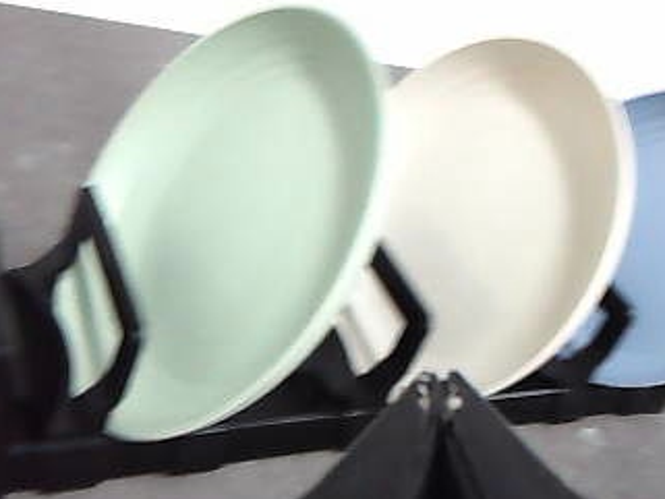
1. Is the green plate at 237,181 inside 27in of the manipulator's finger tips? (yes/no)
Yes.
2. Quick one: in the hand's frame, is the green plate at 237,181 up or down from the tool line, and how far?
2.6in down.
